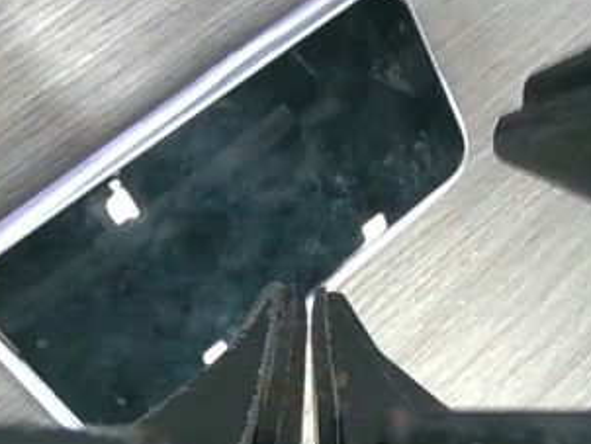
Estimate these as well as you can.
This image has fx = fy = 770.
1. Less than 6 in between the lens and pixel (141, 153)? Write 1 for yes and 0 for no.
0
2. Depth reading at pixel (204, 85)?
Estimated at 8.3 in.
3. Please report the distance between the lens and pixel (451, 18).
The depth is 9.9 in.
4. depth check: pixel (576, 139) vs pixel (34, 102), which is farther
Pixel (34, 102).
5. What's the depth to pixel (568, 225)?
Pixel (568, 225) sits about 11.7 in away.
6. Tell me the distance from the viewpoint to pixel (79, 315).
It's 8.1 in away.
